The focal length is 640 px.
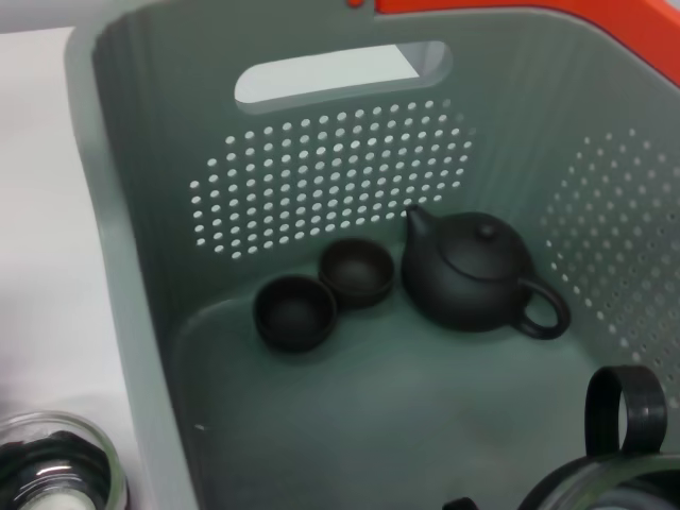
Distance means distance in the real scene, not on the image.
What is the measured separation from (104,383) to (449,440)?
190 millimetres

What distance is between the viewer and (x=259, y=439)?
0.336 meters

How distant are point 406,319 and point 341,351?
47 mm

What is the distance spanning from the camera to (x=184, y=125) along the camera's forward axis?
11.63 inches

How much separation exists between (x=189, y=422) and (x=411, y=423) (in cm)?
11.8

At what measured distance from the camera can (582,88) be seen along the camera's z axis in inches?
13.38

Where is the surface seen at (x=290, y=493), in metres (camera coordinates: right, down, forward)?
(-0.028, 0.116, 0.320)

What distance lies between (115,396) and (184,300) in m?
0.063

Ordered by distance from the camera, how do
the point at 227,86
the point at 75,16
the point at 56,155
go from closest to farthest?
the point at 227,86 → the point at 56,155 → the point at 75,16

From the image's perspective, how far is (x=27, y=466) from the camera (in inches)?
11.70

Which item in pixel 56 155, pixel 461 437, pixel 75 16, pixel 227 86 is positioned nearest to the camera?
pixel 227 86

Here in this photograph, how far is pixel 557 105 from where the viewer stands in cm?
35.3

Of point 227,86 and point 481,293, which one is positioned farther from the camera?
point 481,293

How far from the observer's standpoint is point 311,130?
330 mm

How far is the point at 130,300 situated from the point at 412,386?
0.674 ft

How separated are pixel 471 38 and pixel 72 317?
0.891 feet

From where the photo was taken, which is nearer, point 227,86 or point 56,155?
point 227,86

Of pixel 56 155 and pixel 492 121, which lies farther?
pixel 56 155

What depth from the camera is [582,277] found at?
37.9 cm

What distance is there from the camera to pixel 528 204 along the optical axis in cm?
40.4

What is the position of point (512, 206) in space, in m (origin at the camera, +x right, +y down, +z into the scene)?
(0.106, -0.034, 0.412)

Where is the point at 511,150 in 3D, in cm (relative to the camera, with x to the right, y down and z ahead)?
(9.8, -6.5, 38.3)

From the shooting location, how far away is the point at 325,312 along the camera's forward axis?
0.378 meters
